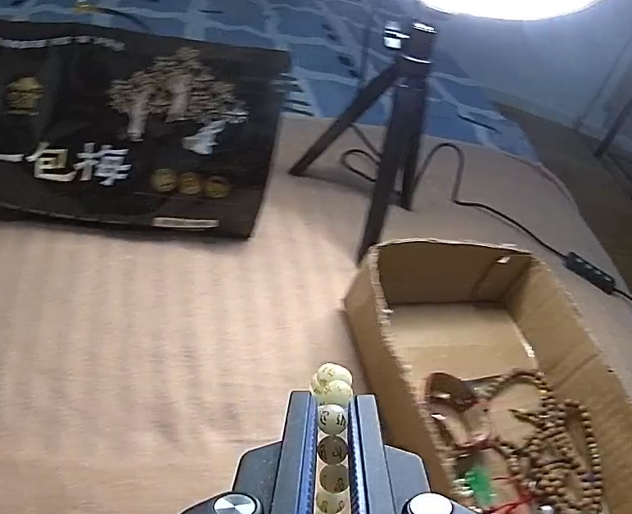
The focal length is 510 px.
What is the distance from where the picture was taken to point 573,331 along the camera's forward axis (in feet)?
1.181

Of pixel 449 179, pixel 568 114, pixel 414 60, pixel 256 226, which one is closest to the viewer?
pixel 414 60

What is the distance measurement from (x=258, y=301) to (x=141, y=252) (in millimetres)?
95

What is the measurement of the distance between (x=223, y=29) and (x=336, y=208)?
0.473 meters

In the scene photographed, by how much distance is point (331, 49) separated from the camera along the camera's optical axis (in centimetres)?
82.8

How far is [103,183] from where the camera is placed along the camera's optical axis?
0.345 meters

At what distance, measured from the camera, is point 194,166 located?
13.91 inches

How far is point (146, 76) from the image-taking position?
1.028 feet

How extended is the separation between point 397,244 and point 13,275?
0.272 m

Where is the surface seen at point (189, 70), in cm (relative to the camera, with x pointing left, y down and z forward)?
(8.5, -12.6, 31.7)

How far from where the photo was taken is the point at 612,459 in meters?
0.307

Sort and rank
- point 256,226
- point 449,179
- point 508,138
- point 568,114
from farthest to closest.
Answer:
point 568,114, point 508,138, point 449,179, point 256,226

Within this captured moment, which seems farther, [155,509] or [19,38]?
[19,38]

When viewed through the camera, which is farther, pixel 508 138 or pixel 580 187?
pixel 580 187

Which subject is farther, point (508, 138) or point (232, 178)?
point (508, 138)

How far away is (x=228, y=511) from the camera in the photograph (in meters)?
0.075

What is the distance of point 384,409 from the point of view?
31.1cm

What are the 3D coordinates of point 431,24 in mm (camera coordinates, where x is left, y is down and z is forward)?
(-87, -178, 350)

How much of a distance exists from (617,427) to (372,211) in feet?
0.862

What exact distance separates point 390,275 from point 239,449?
0.166 meters

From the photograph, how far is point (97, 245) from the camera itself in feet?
1.154

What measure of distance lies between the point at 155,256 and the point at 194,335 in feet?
0.249

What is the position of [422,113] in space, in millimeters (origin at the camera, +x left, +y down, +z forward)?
(-92, -125, 420)
